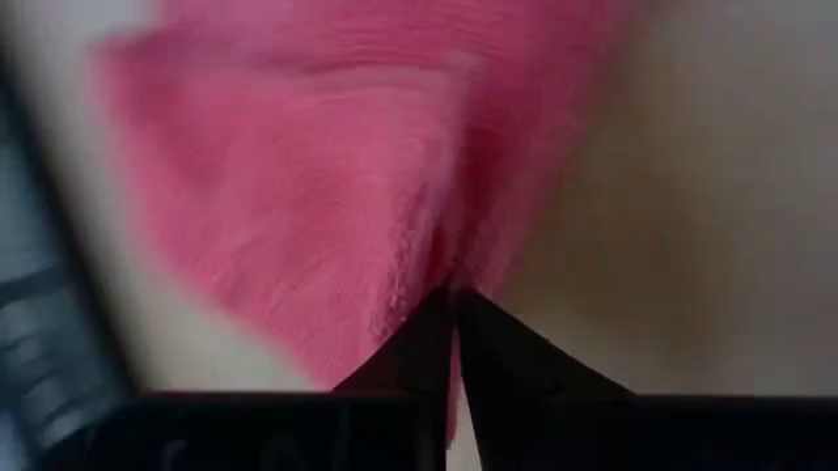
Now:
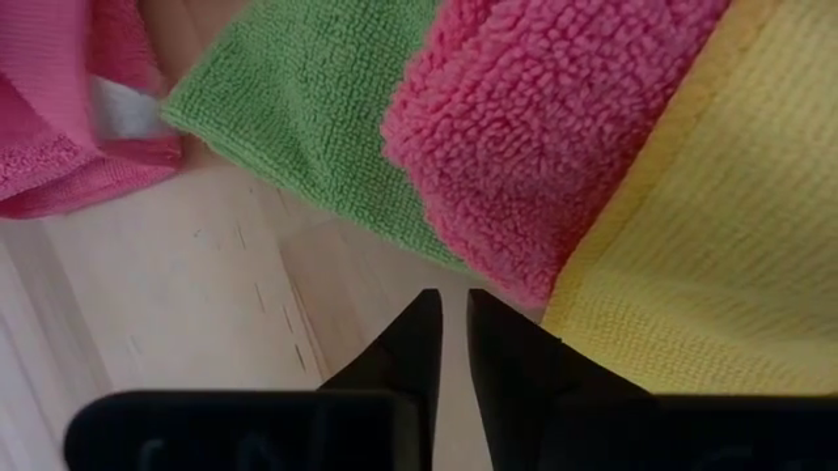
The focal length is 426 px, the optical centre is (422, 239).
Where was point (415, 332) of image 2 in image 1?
on the gripper
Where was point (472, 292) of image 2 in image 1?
on the gripper
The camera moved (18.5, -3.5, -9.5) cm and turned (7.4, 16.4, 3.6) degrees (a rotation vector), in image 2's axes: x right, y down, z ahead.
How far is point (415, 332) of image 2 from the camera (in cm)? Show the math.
Same point in image 1: it moves with the camera, so can't triangulate
Depth ≈ 7.8 cm
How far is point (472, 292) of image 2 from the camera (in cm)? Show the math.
Same point in image 1: it moves with the camera, so can't triangulate
Depth ≈ 10.4 cm
